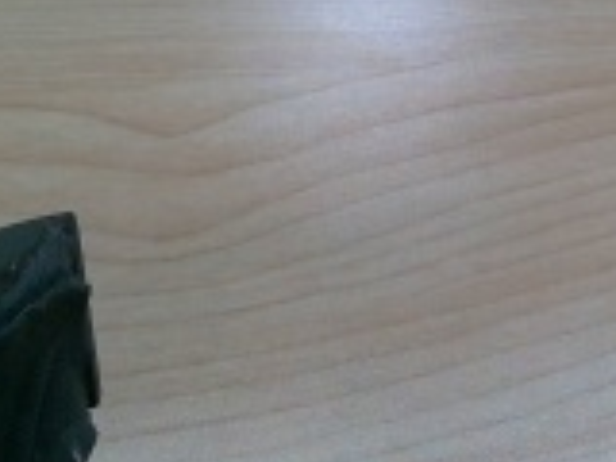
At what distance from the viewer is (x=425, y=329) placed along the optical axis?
5.38 inches

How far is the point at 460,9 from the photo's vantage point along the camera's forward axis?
194mm

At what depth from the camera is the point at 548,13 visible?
0.642ft

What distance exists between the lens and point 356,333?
13.6 cm

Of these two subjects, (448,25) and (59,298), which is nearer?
(59,298)

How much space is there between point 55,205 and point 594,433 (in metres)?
0.098

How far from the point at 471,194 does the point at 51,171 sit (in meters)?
0.076

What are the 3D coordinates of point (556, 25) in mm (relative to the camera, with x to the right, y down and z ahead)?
(59, -49, 193)

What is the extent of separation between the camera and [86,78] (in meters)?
0.172

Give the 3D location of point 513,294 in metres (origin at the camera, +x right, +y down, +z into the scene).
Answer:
(0.036, 0.011, 0.142)

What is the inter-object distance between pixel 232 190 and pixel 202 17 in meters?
0.051

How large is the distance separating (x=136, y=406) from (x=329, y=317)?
0.033 metres

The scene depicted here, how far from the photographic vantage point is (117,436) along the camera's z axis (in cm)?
12.3

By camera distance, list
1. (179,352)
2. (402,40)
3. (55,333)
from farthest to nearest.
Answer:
(402,40) → (179,352) → (55,333)

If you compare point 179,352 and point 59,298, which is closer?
point 59,298

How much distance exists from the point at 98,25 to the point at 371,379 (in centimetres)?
9.9

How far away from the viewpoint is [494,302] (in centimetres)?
14.1

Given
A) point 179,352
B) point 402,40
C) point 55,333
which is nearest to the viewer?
point 55,333

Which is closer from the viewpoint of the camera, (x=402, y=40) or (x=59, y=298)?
(x=59, y=298)

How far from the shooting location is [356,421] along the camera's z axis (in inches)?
4.96

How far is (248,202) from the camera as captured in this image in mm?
153

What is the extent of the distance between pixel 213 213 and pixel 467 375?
0.173ft

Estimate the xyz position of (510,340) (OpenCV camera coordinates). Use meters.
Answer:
(0.034, 0.018, 0.136)
